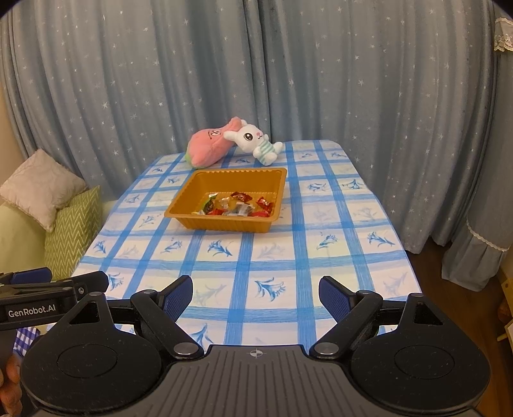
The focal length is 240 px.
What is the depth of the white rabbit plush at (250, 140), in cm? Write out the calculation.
Physical size ~ 15.8 cm
Edge pixels: (236, 131), (277, 156)
Size in pixels = sqrt((277 - 236)**2 + (156 - 131)**2) = 48 px
Depth = focal length * physical size / size in pixels = 240 * 15.8 / 48 = 79.0 cm
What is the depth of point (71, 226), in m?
0.901
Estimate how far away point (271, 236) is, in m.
0.538
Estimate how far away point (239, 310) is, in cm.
39.9
